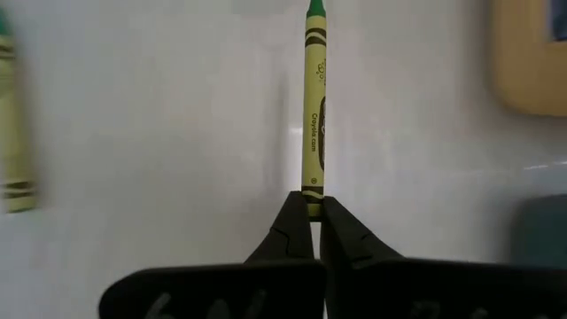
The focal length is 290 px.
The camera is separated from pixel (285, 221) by 8.0 cm.
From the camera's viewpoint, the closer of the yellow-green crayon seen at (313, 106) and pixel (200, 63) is the yellow-green crayon seen at (313, 106).
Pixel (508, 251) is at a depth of 16.4 cm.
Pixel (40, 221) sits 12.2 cm from the camera.
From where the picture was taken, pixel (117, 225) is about 12.8 cm away.
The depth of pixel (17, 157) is 12.0 cm.
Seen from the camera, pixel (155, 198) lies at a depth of 13.3 cm.
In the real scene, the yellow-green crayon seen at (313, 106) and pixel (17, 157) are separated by 12.6 cm, point to point.
